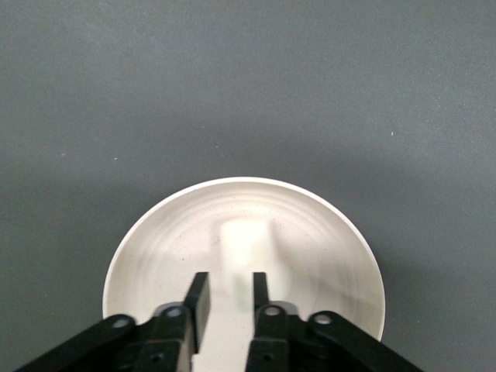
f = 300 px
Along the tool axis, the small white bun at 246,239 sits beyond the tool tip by 6 cm.
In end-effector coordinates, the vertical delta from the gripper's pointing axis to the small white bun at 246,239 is 2 cm up.
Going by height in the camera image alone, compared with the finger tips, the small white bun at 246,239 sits higher.
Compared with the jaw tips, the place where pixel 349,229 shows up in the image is higher.
